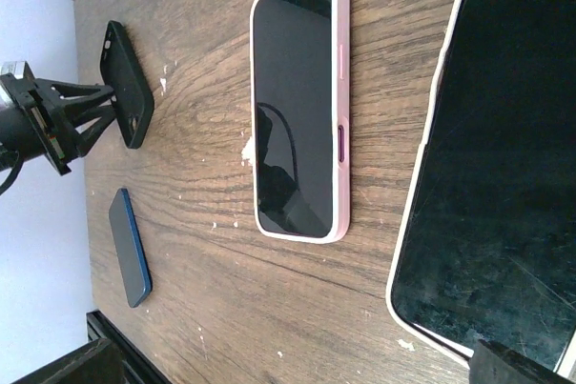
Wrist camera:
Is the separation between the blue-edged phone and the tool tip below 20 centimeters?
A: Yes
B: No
B
